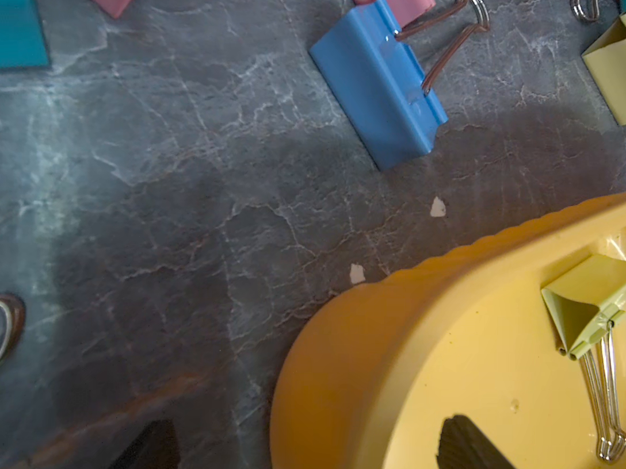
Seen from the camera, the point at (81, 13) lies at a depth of 4.1 in.
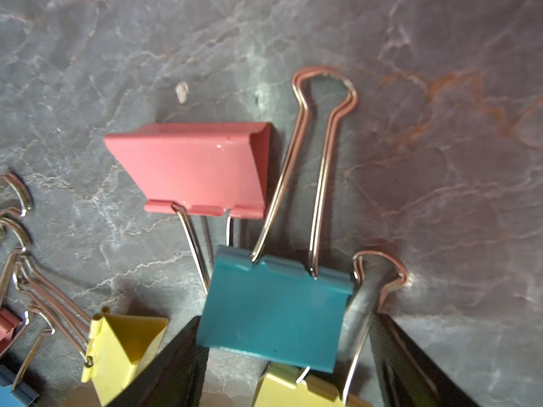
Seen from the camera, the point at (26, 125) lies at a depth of 4.7 in.
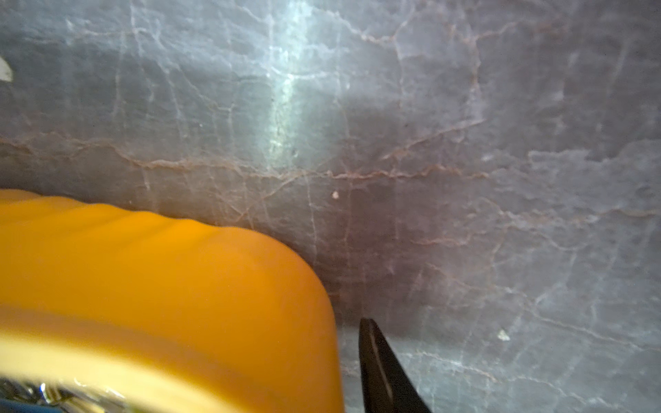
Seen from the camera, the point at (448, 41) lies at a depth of 3.0 in.
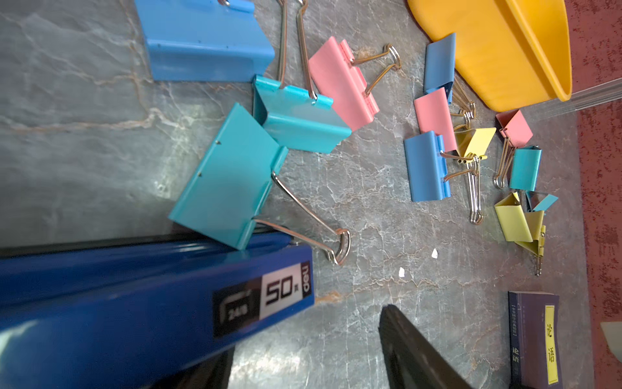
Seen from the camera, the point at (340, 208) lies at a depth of 5.7 in.
